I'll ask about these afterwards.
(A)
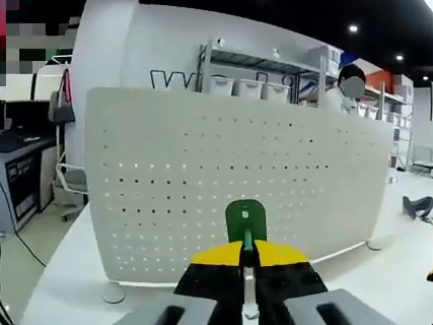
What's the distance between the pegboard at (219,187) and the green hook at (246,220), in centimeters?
It comes to 23.7 cm.
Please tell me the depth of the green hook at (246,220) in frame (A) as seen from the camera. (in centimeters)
Roughly 12.2 cm from the viewpoint.
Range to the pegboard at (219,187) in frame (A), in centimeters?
35.9 cm.
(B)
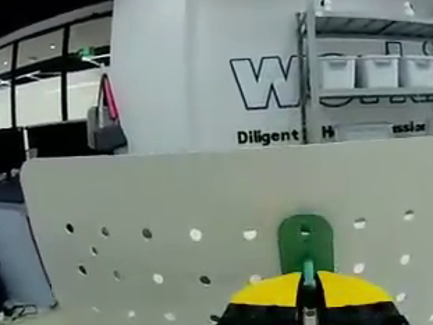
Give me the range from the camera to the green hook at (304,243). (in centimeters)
I'd estimate 12.3 cm.
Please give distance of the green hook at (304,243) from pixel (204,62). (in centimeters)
Just about 257.3 cm.
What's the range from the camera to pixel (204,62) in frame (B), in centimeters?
It's 252.3 cm away.
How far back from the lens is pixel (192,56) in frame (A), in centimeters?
Its depth is about 254.9 cm.
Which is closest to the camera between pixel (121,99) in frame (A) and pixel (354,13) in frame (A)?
Pixel (121,99) in frame (A), I think.
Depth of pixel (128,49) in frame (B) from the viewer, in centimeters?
It's roughly 233.1 cm from the lens.
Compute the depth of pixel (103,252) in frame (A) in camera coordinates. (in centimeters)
I'd say 34.1 cm.
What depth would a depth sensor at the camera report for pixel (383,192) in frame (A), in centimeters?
Roughly 48.4 cm from the viewpoint.
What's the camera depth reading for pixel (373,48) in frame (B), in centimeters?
225.6 cm, roughly.
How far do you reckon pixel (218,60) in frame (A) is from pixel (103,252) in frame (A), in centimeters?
My estimate is 252.6 cm.
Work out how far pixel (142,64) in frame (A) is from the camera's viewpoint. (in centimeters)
Pixel (142,64) in frame (A) sits about 242.1 cm away.
